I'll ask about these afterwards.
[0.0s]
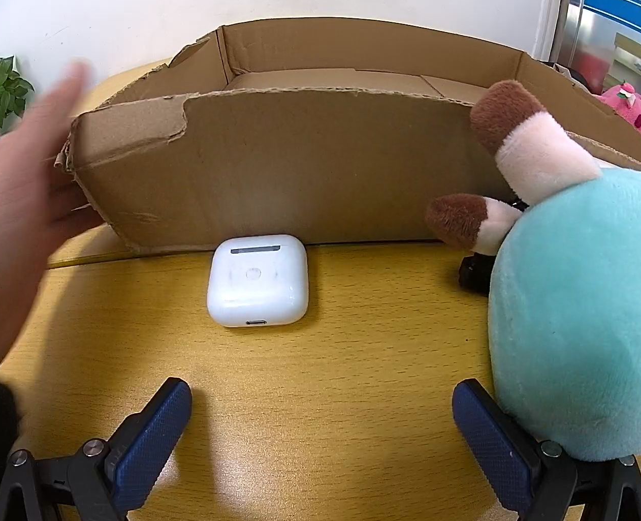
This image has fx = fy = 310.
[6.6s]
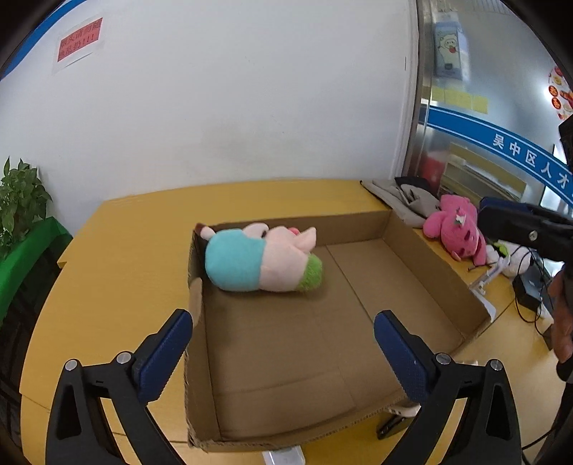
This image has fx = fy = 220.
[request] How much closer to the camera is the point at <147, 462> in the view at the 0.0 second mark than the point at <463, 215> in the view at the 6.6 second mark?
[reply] 36.5 cm
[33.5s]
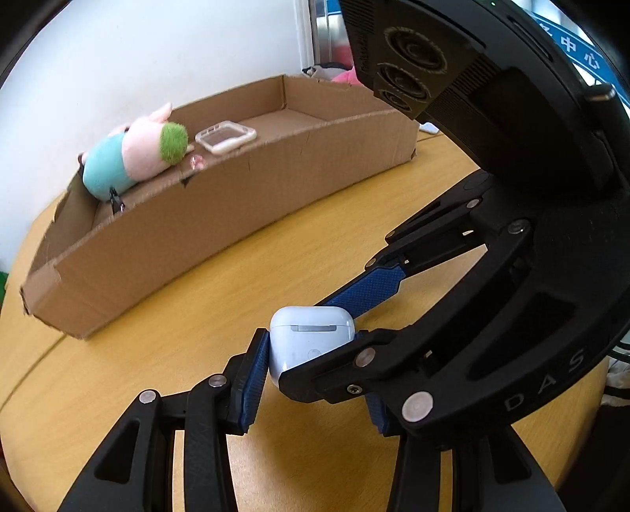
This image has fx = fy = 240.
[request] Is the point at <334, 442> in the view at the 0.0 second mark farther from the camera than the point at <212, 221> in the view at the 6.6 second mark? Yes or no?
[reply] no
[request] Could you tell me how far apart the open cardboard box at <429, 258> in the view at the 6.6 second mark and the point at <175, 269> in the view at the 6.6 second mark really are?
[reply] around 50.1 cm
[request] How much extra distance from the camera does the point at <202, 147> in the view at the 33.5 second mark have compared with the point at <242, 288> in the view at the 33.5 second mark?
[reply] around 17.1 cm
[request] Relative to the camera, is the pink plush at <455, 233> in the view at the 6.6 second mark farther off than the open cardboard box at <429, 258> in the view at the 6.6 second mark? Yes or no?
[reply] yes
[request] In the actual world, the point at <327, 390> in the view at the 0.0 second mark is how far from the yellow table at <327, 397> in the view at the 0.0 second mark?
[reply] around 0.2 cm
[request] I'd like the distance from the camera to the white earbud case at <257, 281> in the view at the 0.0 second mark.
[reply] around 11.8 cm
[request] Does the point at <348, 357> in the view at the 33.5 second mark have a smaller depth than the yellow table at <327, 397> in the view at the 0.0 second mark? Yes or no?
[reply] yes
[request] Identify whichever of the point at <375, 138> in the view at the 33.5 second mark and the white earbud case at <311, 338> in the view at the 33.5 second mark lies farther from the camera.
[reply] the point at <375, 138> in the view at the 33.5 second mark
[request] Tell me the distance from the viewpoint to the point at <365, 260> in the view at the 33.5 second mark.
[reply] around 17.7 cm
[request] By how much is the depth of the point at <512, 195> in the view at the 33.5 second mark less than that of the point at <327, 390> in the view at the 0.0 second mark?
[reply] 4.3 cm
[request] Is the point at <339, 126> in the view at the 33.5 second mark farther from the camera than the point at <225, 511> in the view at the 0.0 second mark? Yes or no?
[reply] yes
